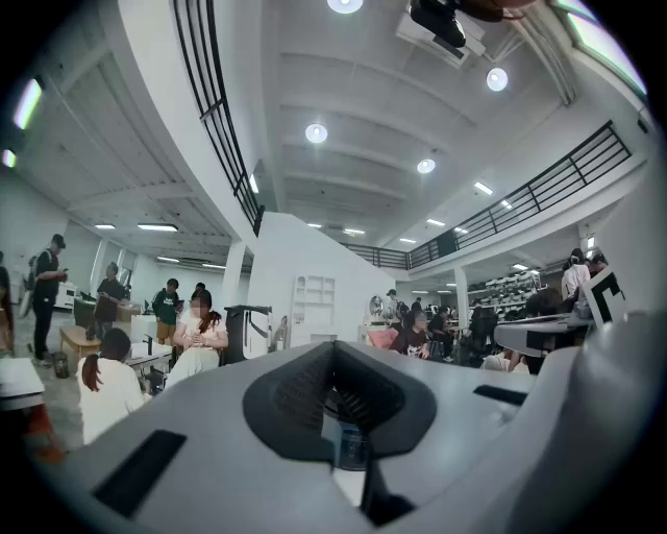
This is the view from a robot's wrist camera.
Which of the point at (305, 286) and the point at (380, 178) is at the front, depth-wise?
the point at (305, 286)
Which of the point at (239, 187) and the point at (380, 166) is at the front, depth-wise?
the point at (239, 187)
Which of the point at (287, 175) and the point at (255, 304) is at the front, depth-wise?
the point at (255, 304)
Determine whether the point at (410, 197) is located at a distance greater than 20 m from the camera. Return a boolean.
false
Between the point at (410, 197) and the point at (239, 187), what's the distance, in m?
approximately 6.85 m
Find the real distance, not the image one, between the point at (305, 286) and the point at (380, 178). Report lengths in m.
approximately 5.24 m
